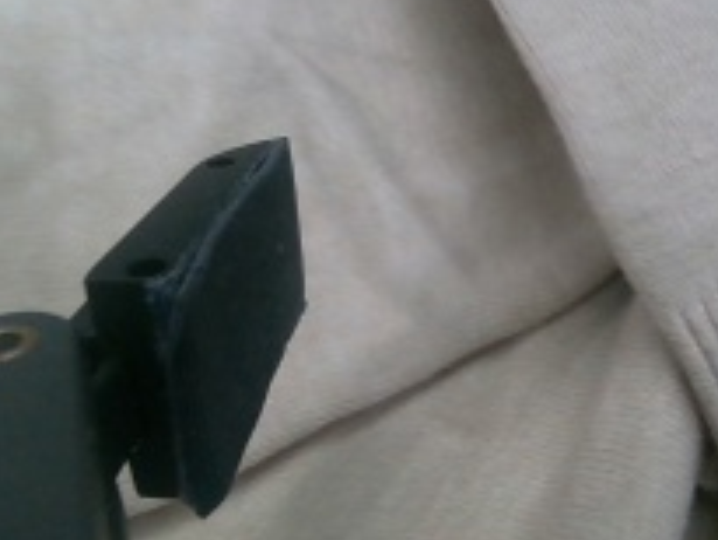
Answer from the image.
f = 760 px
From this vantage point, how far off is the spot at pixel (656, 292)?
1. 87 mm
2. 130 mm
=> 2. 130 mm
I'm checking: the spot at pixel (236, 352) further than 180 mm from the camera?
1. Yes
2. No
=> 2. No
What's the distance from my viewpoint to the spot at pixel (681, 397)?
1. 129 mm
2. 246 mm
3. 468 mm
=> 1. 129 mm
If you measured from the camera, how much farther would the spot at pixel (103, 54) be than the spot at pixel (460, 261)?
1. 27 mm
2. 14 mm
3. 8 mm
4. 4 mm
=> 1. 27 mm
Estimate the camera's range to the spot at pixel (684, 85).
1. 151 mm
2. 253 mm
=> 1. 151 mm
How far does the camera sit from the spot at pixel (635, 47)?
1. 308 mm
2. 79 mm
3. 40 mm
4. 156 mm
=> 4. 156 mm
